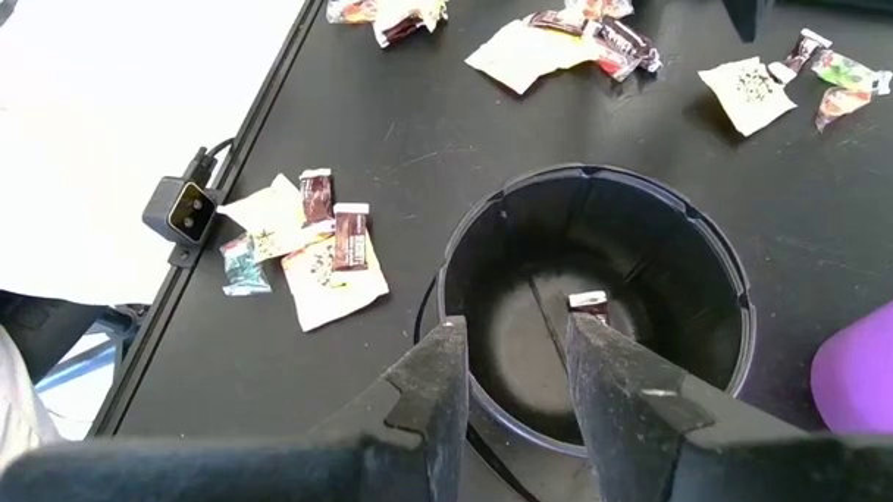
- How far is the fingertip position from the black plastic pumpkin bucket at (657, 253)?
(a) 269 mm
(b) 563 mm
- (a) 269 mm
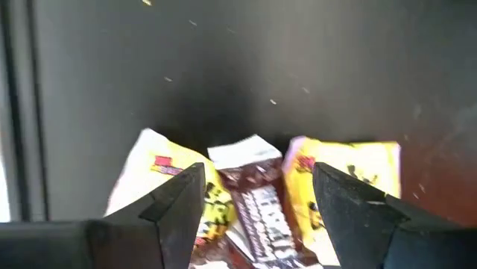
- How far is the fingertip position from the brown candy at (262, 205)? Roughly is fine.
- 20 mm
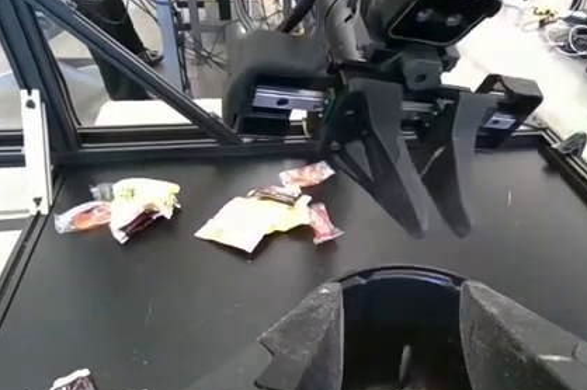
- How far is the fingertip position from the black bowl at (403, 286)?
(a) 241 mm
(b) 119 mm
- (a) 241 mm
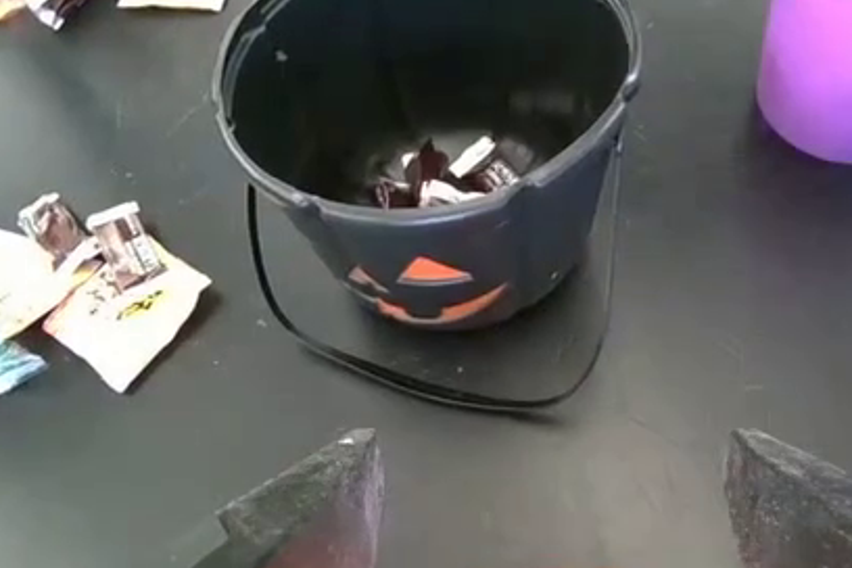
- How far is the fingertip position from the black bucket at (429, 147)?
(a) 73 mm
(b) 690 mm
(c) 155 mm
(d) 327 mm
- (d) 327 mm
